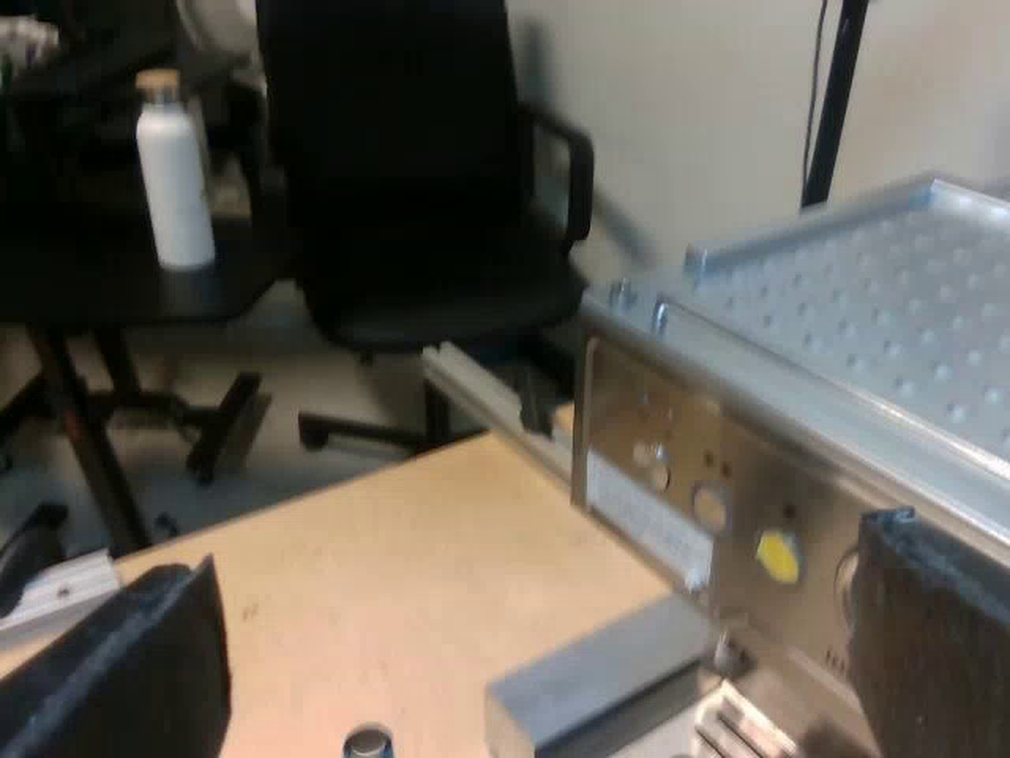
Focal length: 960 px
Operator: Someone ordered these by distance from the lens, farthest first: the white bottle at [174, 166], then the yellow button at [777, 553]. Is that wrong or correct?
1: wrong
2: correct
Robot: 2
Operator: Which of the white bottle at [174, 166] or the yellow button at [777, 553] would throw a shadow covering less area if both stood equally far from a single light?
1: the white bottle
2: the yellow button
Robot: 2
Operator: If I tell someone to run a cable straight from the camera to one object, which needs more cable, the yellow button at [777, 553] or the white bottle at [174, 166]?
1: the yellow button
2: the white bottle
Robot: 2
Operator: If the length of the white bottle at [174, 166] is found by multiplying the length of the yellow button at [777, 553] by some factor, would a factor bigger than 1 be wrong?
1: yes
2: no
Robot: 2
